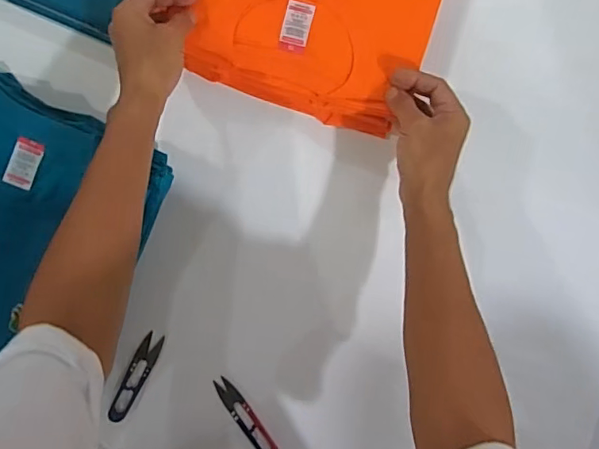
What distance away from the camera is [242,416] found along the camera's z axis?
0.621 meters

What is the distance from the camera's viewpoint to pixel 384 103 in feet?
1.853

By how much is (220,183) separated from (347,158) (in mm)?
154

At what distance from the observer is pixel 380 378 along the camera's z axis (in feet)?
1.996

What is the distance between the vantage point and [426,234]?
1.626ft

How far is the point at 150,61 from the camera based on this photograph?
1.545ft

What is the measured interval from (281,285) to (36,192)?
0.293 meters

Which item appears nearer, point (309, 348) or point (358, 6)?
point (358, 6)

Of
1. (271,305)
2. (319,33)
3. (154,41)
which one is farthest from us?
(271,305)

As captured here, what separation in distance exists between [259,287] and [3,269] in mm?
280

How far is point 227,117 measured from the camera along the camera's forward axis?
1.951 ft

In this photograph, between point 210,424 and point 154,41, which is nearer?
point 154,41

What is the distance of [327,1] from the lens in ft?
1.852

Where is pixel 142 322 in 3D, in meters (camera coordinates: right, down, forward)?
(-0.190, 0.118, 0.599)

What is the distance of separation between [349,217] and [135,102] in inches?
11.11

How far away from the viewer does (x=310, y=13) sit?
0.555 m

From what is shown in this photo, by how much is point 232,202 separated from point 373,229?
174 mm

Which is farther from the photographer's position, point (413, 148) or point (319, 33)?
point (319, 33)

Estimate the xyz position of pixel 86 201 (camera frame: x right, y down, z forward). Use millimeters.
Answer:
(-183, -19, 428)

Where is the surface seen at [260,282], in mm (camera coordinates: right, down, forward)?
(-48, 71, 615)

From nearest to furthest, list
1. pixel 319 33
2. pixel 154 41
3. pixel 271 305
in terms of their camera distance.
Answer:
pixel 154 41 → pixel 319 33 → pixel 271 305

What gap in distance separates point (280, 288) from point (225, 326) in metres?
0.081

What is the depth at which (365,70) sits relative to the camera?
56.2cm
